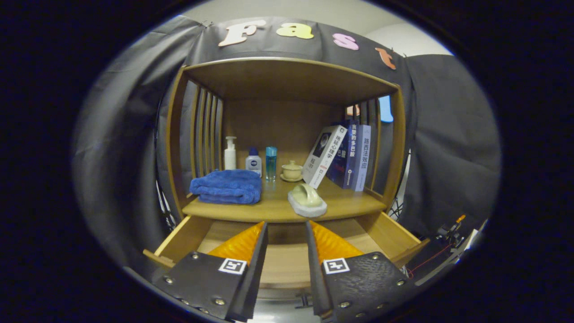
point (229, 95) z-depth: 0.450m
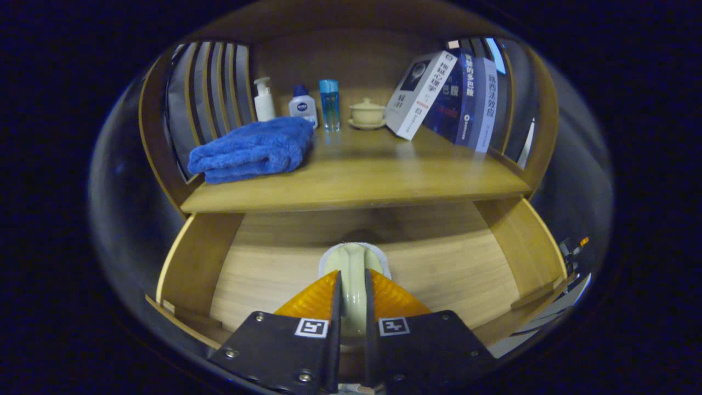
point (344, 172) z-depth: 0.211m
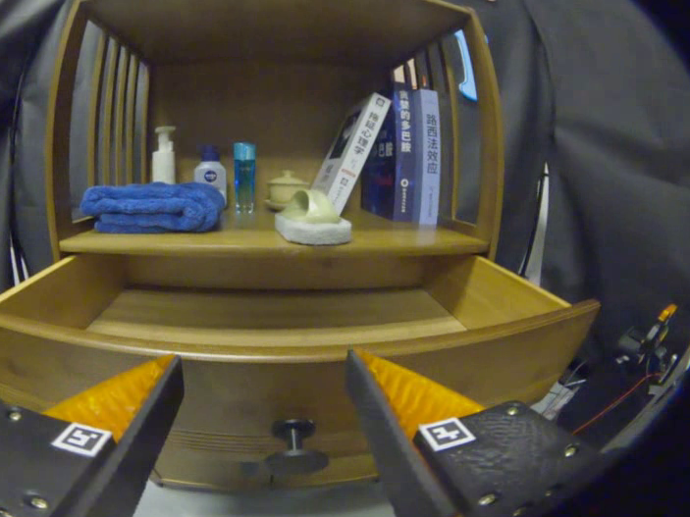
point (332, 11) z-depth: 0.340m
